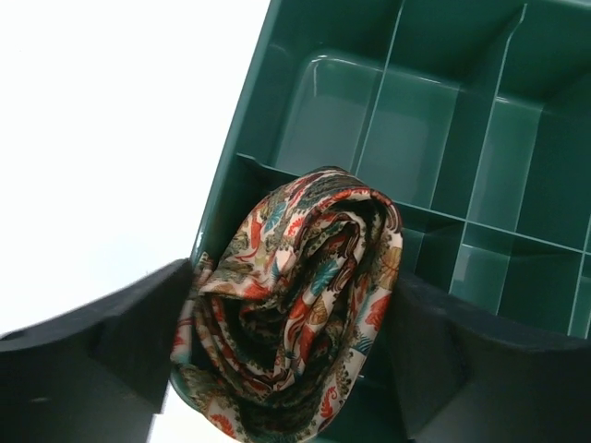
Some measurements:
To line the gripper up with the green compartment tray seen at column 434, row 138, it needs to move 10.1 centimeters right.
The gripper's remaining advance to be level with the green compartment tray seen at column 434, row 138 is 12.4 centimeters.
